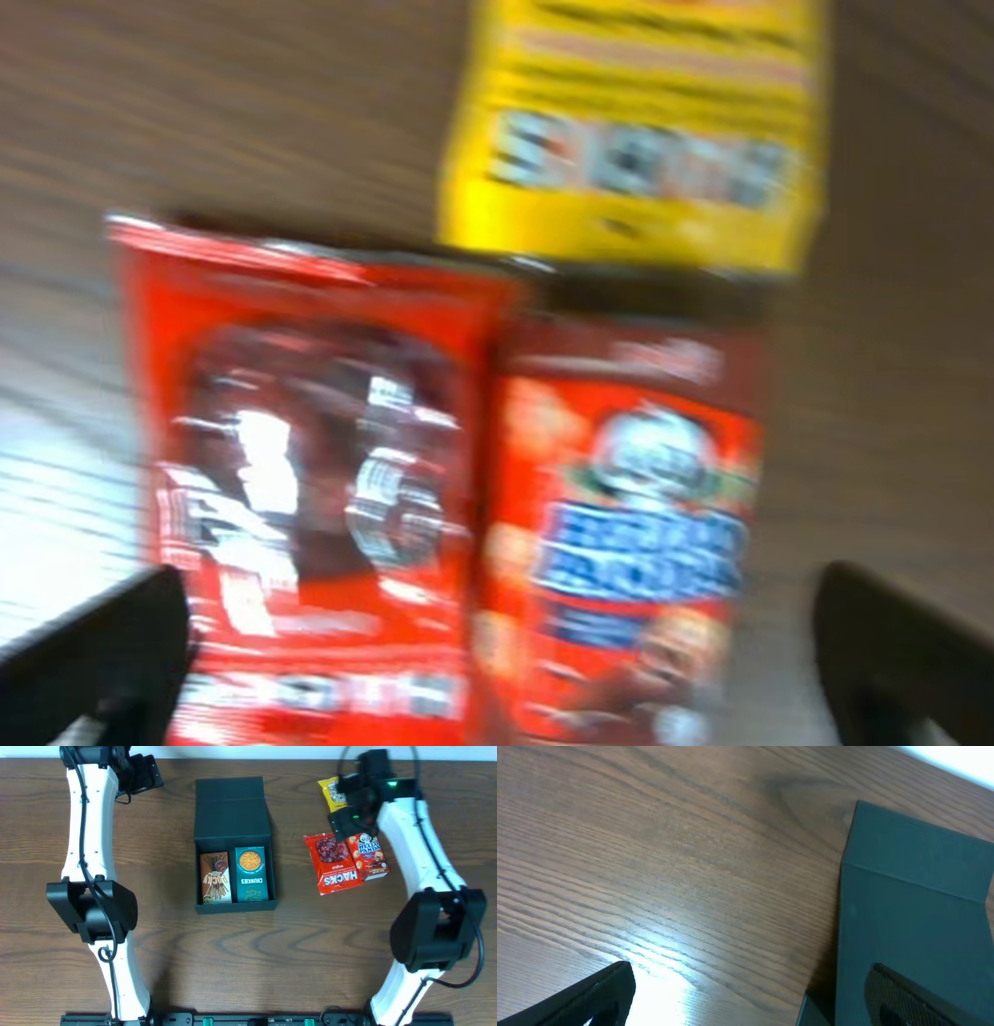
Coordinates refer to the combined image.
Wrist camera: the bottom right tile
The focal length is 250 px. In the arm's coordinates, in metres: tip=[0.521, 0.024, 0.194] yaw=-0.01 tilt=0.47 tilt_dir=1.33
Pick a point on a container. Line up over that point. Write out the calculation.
Container: pixel (916, 894)
Spot straight below the gripper: (726, 914)
Offset right in the image ≈ 0.234 m
Offset up in the image ≈ 0.025 m
Image right, in the arm's axes = (cos(yaw), sin(yaw)) = (cos(-0.01), sin(-0.01)) = (1.000, -0.010)
Image up, in the arm's axes = (-sin(yaw), cos(yaw)) = (0.010, 1.000)
Move = offset right * image right + offset up * image up = 0.234 * (1.000, -0.010) + 0.025 * (0.010, 1.000) = (0.234, 0.023) m
Target = tip + move = (0.521, 0.024) + (0.234, 0.023) = (0.755, 0.047) m
Length of the move = sqrt(0.234^2 + 0.023^2) = 0.235 m
Already lined up (within 0.02 m)? 0.235 >= 0.02, so no
